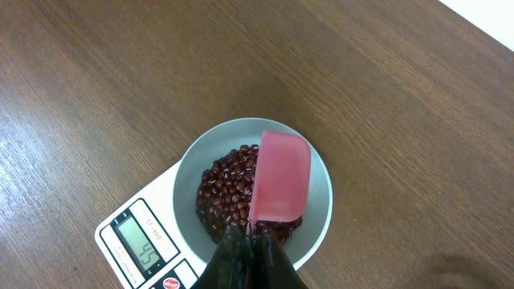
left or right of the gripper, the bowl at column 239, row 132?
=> Hmm, left.
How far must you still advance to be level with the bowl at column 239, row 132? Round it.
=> Close to 0.14 meters.
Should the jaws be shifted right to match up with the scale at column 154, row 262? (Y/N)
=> N
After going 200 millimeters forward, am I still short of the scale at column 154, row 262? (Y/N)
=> N
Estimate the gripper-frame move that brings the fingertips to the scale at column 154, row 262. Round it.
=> The gripper should go 0.09 meters to the left, 0.13 meters down and 0.10 meters forward.
